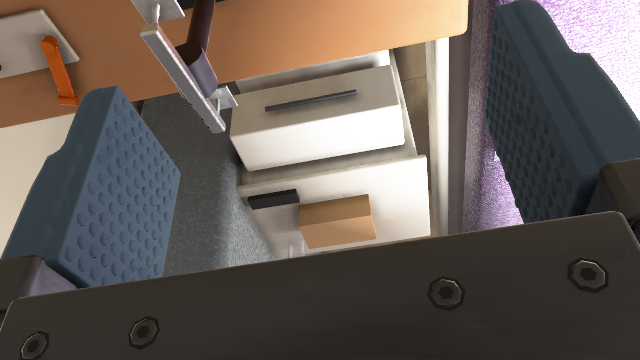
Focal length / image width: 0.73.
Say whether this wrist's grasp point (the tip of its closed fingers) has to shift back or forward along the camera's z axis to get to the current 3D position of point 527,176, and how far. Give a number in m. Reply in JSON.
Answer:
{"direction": "back", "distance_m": 0.025}

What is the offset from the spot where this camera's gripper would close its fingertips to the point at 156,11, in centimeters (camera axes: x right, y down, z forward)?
(-13.6, -12.1, 26.6)

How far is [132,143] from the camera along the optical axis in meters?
0.124

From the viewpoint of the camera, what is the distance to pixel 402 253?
6.7cm

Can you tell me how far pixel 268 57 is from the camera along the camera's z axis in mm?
736

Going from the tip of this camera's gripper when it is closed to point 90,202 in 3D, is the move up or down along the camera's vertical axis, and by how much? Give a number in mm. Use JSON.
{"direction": "down", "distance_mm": 26}

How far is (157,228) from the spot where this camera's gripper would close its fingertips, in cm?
5.5

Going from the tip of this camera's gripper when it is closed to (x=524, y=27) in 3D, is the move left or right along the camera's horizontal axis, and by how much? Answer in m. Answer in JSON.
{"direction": "right", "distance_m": 0.046}

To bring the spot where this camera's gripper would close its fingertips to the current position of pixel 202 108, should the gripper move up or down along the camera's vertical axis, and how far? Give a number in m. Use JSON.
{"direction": "up", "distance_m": 0.050}

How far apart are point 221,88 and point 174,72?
0.088 meters

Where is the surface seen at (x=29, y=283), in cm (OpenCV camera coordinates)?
(-5.3, 1.9, 8.6)

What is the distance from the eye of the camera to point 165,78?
0.759m

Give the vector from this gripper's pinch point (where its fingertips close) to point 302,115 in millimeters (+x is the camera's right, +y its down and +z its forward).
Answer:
(-46, -157, 1165)

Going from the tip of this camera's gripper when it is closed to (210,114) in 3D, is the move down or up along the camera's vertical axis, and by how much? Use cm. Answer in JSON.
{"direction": "up", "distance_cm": 4.5}

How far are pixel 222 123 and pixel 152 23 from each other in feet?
0.457

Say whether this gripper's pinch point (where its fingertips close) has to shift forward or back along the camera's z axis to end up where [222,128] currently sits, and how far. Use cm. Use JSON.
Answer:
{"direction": "forward", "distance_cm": 37.0}

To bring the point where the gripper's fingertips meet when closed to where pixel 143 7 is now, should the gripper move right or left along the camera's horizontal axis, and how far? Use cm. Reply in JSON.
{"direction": "left", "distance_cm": 15.0}

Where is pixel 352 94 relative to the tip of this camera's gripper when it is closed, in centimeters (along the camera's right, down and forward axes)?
(9.1, -21.3, 115.2)

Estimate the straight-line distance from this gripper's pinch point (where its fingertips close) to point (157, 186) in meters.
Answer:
0.050
